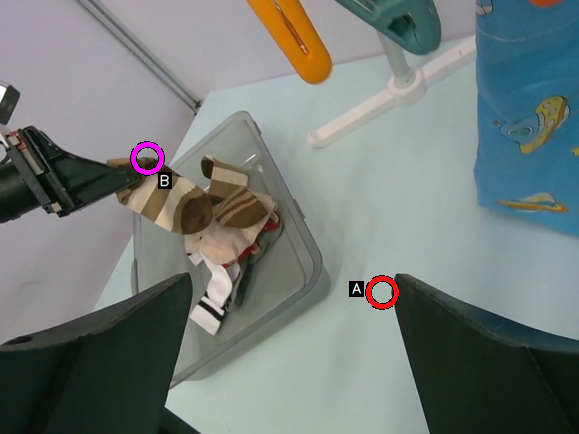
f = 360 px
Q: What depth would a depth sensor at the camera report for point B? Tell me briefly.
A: Looking through the camera, point B is about 0.468 m away.
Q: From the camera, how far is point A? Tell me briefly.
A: In camera coordinates, point A has a depth of 0.460 m.
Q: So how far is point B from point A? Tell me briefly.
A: The real-world distance between point B and point A is approximately 0.356 m.
